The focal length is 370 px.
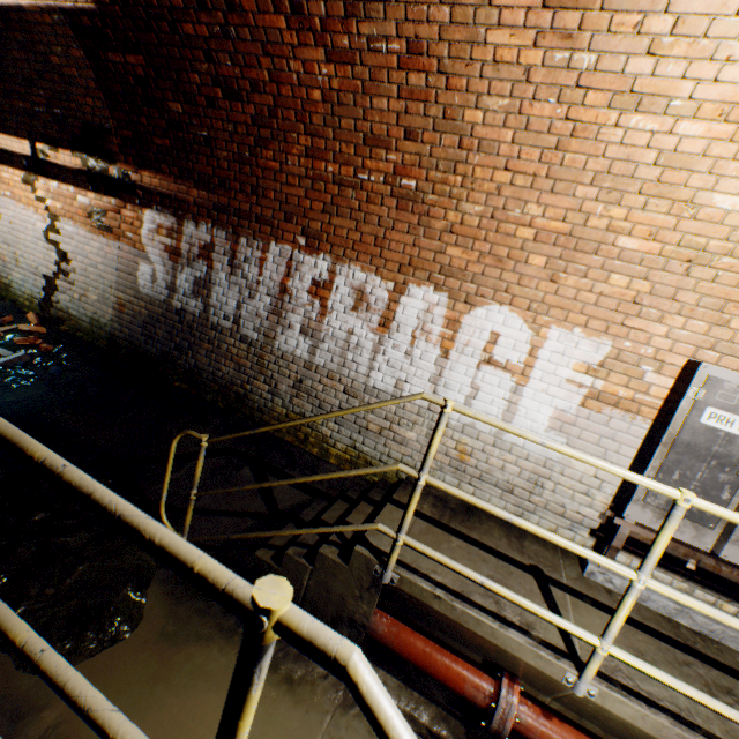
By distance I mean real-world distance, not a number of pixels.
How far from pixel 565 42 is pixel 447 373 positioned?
8.14 feet

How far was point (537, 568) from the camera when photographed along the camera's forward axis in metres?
2.99

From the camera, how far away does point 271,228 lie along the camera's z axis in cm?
409

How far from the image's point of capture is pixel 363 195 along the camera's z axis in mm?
3529

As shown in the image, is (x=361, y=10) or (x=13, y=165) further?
(x=13, y=165)

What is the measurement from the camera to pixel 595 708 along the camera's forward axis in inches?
86.4

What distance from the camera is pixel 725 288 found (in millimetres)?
2643

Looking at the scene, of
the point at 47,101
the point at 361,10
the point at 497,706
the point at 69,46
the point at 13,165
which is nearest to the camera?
the point at 497,706

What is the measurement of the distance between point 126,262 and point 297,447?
353 centimetres

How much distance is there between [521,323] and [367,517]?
2.19 metres

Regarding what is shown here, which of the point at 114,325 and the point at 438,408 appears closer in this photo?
the point at 438,408

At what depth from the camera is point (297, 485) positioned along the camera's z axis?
4.10 meters

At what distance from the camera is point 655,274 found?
2787mm

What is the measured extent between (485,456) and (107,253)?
563 centimetres

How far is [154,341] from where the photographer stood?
506 centimetres

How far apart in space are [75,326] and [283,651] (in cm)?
552

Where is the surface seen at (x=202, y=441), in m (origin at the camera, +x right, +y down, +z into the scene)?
(-1.34, 0.58, 2.97)

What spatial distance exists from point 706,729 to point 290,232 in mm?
4835

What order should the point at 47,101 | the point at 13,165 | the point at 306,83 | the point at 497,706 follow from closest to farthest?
the point at 497,706 → the point at 306,83 → the point at 47,101 → the point at 13,165

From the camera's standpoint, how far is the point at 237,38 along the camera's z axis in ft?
10.3

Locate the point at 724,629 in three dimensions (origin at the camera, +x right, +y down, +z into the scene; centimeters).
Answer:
(266, 195, 277)

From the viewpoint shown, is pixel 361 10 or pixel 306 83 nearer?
pixel 361 10

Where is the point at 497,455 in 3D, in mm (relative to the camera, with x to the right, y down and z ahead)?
(1223, 824, 3541)
